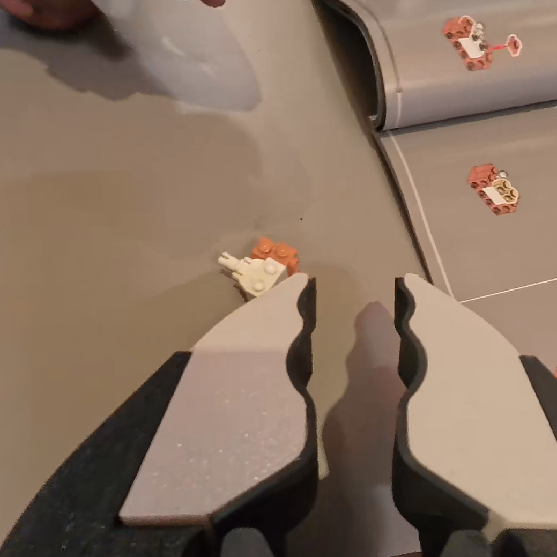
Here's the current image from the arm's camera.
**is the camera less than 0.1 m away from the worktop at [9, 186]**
No

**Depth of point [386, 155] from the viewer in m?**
0.195

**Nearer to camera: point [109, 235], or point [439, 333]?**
point [439, 333]

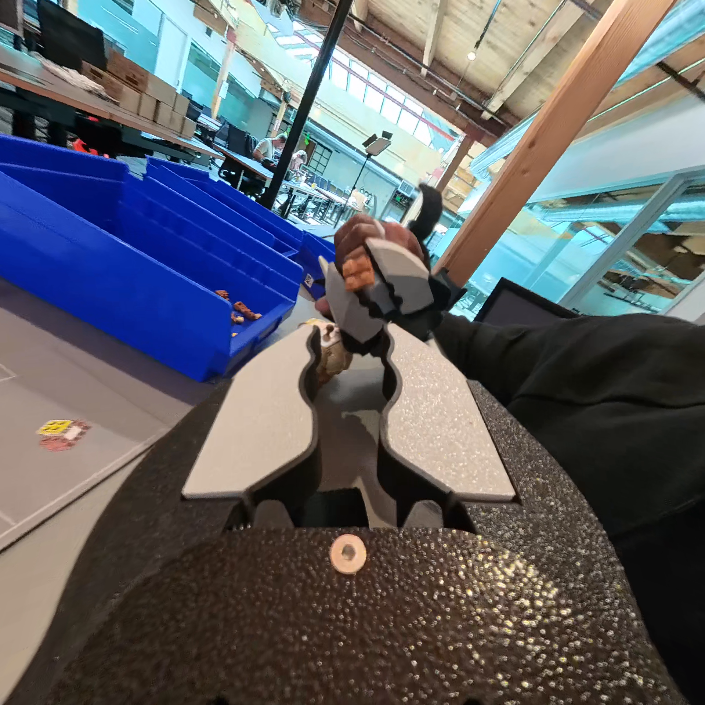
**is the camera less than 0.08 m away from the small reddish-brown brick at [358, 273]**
No

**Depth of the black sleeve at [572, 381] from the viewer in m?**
0.327

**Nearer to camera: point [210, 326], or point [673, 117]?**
point [210, 326]

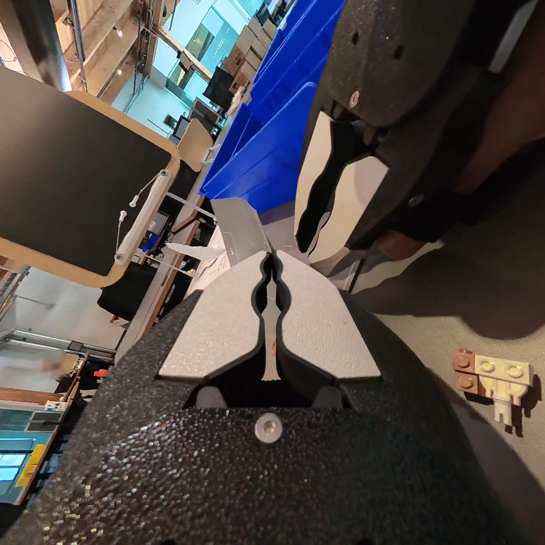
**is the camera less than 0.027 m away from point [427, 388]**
No

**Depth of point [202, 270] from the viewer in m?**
0.515

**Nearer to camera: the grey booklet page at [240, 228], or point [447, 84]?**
point [447, 84]

